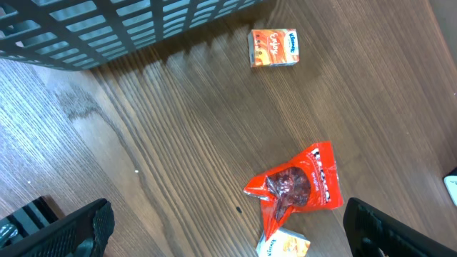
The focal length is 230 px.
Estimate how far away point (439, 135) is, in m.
0.456
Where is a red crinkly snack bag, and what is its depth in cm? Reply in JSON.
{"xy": [297, 188], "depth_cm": 34.3}
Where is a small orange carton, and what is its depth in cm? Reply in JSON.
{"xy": [273, 43], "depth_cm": 34.9}
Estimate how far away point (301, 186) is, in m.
0.345
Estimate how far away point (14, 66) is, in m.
0.302
